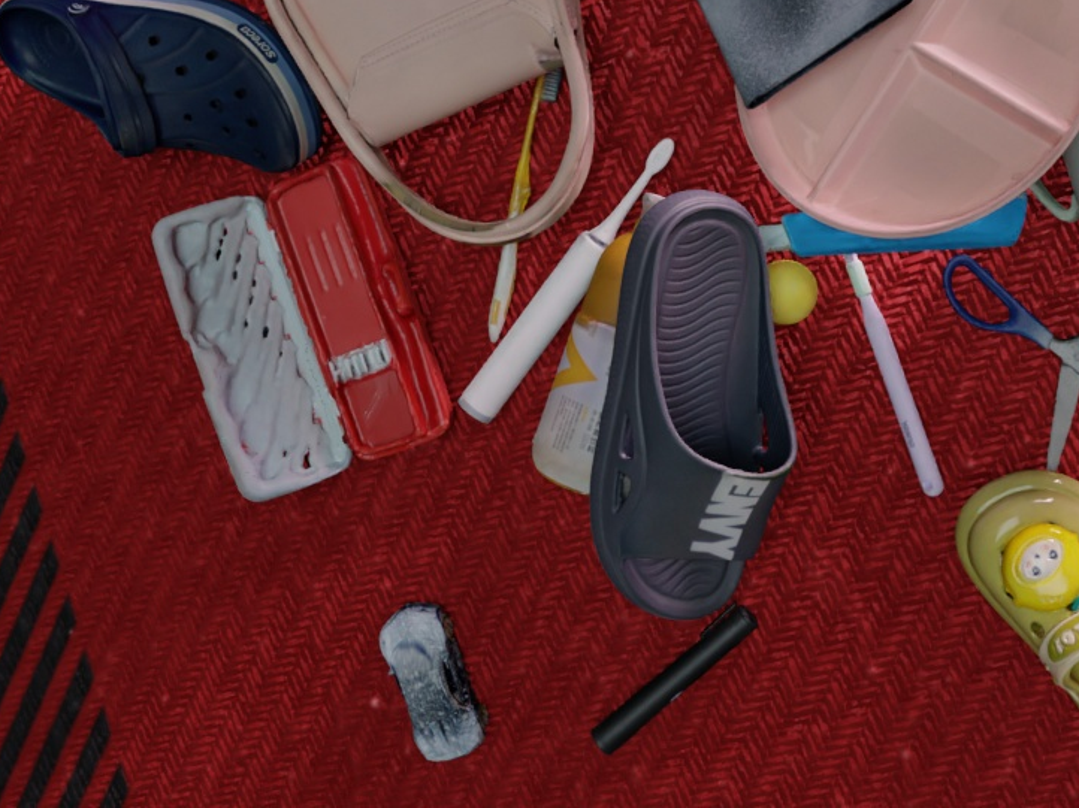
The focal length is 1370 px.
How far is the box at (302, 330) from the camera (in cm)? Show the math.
Opposite edges: (237, 195), (335, 476)
True size ≈ 19.8 cm
Size in the image = √((335 - 237)² + (476 - 195)²) = 298 px
Depth = focal length × true size / size in the image = 1370 × 19.8 / 298 = 91.0 cm
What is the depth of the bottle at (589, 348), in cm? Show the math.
Opposite edges: (616, 237), (572, 491)
True size ≈ 16.1 cm
Size in the image = √((616 - 572)² + (491 - 237)²) = 258 px
Depth = focal length × true size / size in the image = 1370 × 16.1 / 258 = 85.5 cm
